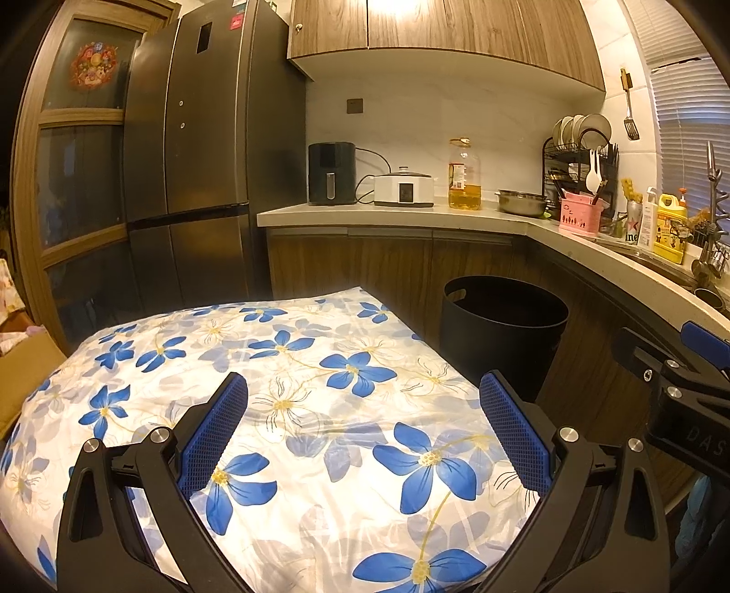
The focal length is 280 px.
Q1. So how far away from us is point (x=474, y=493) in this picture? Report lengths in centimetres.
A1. 19.6 centimetres.

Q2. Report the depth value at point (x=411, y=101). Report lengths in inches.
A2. 47.2 inches.

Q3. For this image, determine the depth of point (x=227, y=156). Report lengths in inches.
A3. 30.7 inches.

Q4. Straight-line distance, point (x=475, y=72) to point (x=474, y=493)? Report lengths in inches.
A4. 62.2 inches.

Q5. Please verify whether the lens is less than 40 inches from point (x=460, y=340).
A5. Yep.

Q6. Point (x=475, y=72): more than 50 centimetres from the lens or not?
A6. Yep.

